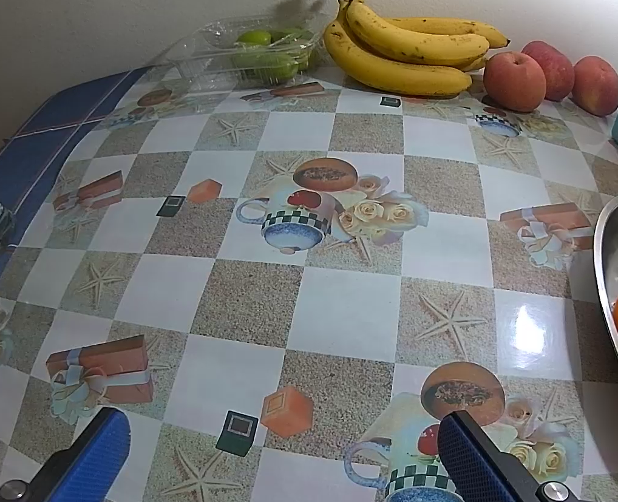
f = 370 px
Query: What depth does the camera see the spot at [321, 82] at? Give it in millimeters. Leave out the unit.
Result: 418
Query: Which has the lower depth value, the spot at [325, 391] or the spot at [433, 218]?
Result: spot at [325, 391]
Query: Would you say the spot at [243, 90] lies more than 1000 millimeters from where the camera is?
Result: nope
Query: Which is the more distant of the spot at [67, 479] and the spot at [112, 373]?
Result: spot at [112, 373]
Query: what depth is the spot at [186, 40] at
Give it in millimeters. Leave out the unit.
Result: 448
